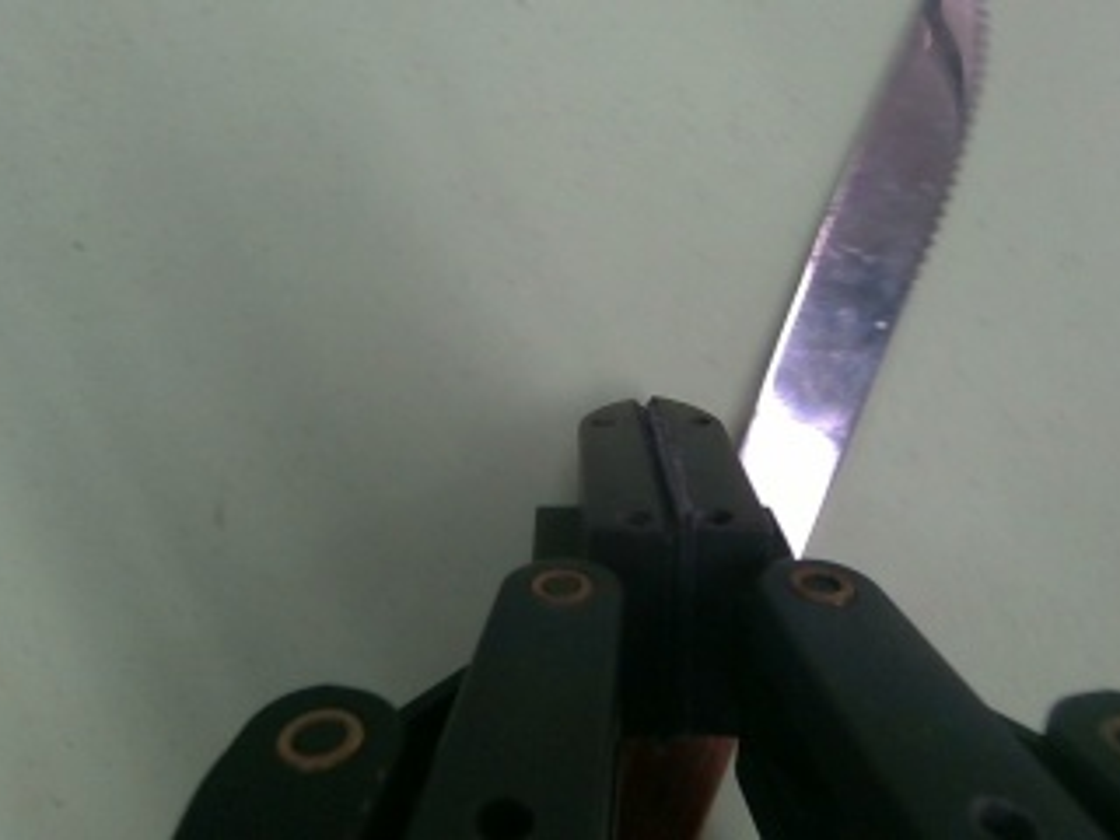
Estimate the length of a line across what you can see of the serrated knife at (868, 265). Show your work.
True size ≈ 1.5 cm
Endpoints: (814, 243), (912, 283)
Size in pixels = sqrt((912 - 814)^2 + (283 - 243)^2) = 106 px
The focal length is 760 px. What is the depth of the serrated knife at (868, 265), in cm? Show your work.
Distance from the camera = focal length * true size / size in pixels = 760 * 1.5 / 106 = 10.8 cm
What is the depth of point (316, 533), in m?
0.11
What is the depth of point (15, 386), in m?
0.12
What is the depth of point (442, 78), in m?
0.12
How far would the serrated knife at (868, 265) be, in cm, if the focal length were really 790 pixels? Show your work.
Distance from the camera = focal length * true size / size in pixels = 790 * 1.5 / 106 = 11.2 cm
